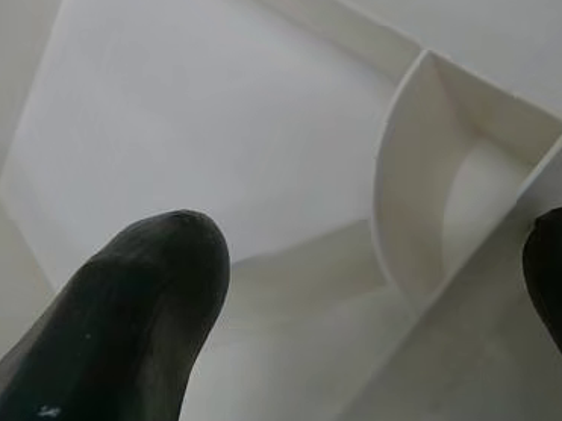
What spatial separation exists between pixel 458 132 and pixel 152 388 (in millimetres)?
78

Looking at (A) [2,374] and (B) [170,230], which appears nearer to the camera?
(A) [2,374]

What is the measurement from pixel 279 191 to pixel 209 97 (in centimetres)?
4.2

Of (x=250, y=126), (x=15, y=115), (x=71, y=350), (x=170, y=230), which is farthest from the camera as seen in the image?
(x=15, y=115)

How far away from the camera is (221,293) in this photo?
103 millimetres

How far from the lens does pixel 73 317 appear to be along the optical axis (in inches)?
2.65

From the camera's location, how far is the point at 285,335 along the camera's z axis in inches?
4.98

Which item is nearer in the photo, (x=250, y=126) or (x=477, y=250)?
(x=477, y=250)

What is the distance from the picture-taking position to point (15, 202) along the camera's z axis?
20.5cm

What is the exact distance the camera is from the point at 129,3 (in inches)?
8.03

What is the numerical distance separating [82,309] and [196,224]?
3.2 cm

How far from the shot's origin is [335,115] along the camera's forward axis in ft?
0.465

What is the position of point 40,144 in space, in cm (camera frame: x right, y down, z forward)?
(-8.0, -2.2, 20.8)

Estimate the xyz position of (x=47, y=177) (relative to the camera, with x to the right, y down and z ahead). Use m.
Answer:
(-0.074, -0.011, 0.201)

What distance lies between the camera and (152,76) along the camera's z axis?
0.186m

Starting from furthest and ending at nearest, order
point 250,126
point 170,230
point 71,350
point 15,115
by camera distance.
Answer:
point 15,115
point 250,126
point 170,230
point 71,350

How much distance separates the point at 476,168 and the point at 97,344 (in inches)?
3.06

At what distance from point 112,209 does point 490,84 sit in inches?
4.48

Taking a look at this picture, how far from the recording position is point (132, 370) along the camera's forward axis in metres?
0.064

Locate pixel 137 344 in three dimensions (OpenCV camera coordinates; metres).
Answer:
(-0.015, 0.014, 0.066)

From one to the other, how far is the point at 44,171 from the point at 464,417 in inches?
6.13

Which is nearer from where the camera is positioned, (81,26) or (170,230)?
(170,230)

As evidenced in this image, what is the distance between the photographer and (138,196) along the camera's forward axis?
17.6 centimetres
